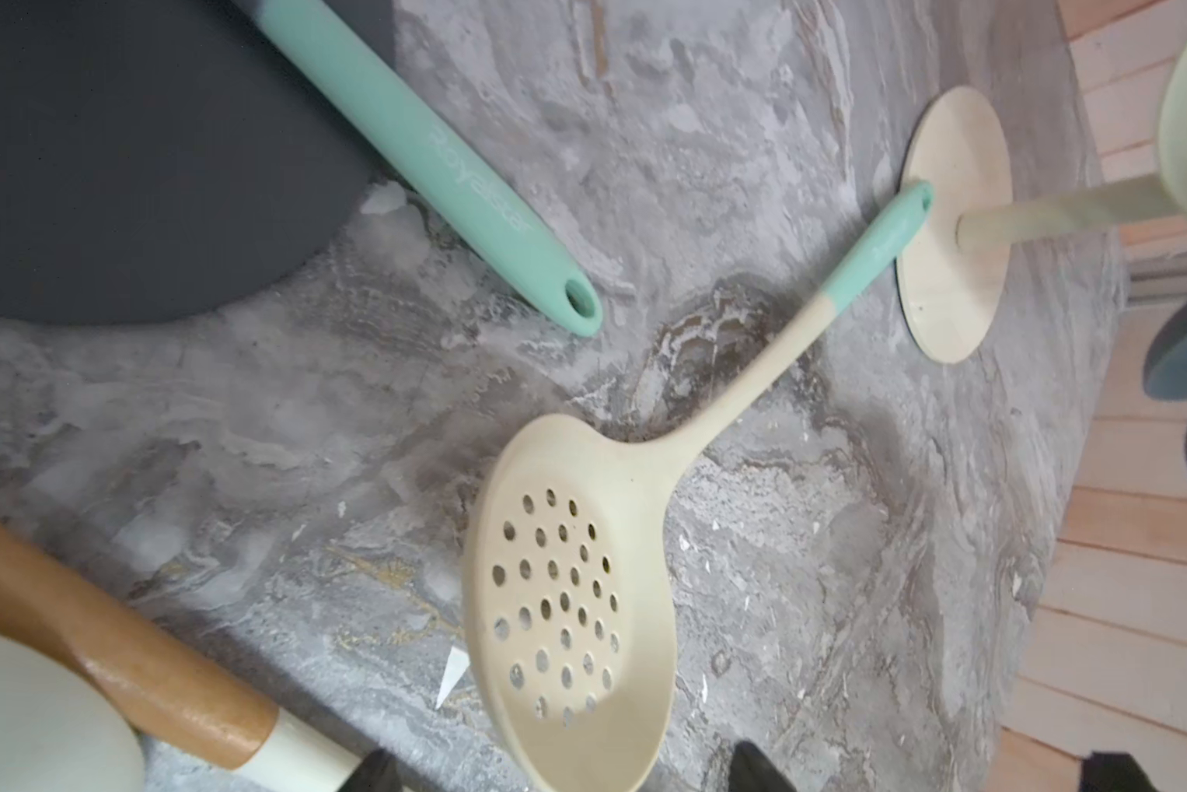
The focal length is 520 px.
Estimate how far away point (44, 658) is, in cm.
9.9
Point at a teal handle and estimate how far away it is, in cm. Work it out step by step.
Pixel: (415, 139)
Edges: (402, 176), (450, 128)
Span in the image = sqrt((450 - 402)^2 + (176 - 128)^2) = 68 px
Real span ≈ 1.6 cm
Depth = focal length * real span / span in the image = 520 * 1.6 / 68 = 12.2 cm
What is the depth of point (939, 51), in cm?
27.0
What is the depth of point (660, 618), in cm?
18.6
